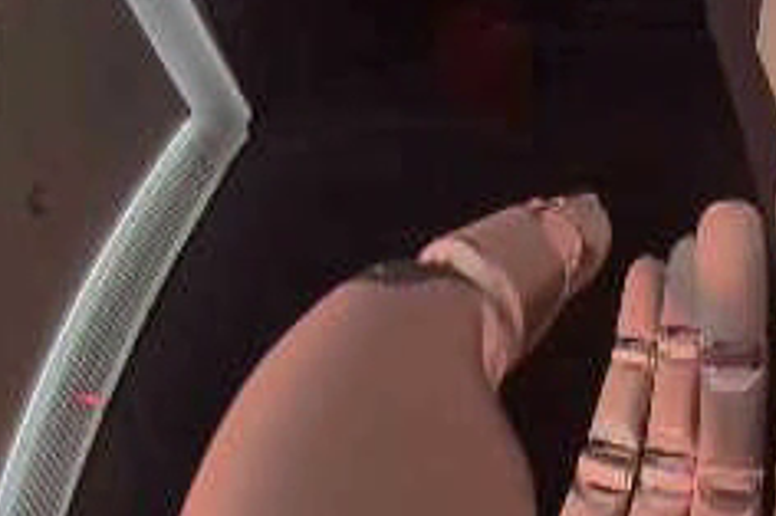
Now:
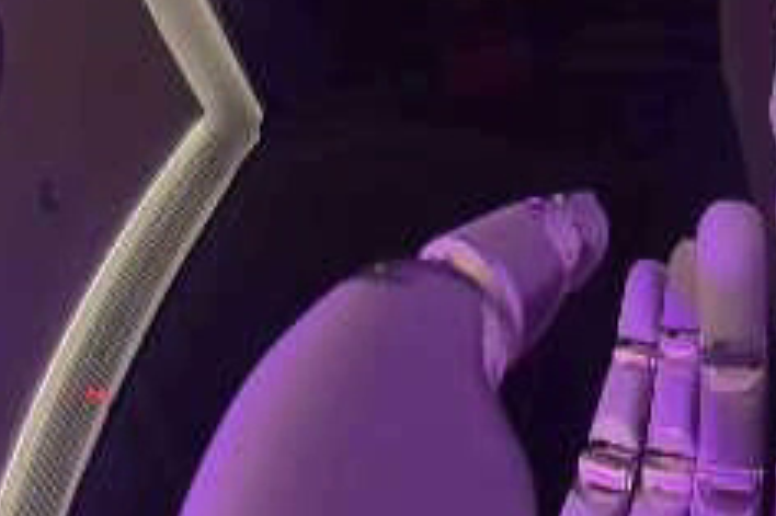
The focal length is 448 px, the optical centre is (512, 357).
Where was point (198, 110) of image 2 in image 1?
[185, 110]
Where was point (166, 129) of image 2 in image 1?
[153, 131]
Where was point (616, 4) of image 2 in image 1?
out of view
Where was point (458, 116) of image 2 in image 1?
[446, 101]
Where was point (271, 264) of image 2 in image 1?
[262, 259]
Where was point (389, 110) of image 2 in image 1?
[377, 100]
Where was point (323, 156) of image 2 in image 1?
[312, 149]
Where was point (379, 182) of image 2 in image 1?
[369, 170]
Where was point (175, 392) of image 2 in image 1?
[169, 394]
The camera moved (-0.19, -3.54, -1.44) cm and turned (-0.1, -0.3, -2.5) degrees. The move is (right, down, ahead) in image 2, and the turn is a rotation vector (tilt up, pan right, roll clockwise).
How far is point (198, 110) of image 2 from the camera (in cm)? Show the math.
In image 1: (185, 110)
Lens distortion: too large to triangulate
Depth by eye ≈ 107.8 cm
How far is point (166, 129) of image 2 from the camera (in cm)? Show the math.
In image 1: (153, 131)
Lens distortion: too large to triangulate
Depth by eye ≈ 101.3 cm
